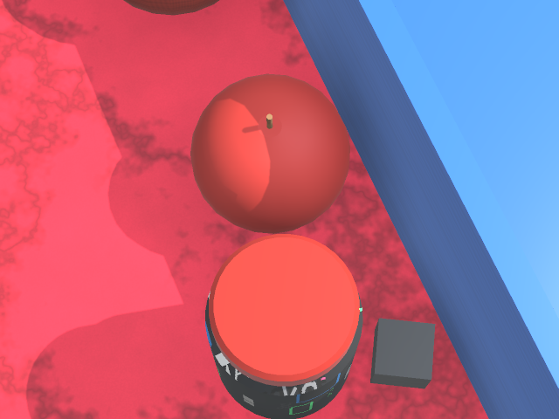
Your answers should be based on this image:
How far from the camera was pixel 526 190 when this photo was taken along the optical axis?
1.728ft

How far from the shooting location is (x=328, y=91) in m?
0.54

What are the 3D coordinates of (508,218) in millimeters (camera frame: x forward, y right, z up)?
(522, 107, -4)

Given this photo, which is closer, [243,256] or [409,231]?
[243,256]

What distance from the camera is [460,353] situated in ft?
1.64

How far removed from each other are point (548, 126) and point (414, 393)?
0.14 metres

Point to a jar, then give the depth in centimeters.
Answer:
[284, 325], 41.2 centimeters

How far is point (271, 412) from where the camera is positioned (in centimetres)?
47.1

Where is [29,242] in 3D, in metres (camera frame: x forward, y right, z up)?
(0.522, -0.117, -0.015)

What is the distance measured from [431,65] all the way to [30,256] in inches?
8.38

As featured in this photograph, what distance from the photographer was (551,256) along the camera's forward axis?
0.52 m

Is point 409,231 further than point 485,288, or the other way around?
point 409,231

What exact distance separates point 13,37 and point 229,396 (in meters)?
0.21

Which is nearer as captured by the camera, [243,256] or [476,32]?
[243,256]

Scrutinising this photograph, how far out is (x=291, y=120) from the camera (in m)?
0.47

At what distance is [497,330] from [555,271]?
101 mm

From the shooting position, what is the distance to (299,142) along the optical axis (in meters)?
0.47

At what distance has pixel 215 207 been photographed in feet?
1.61
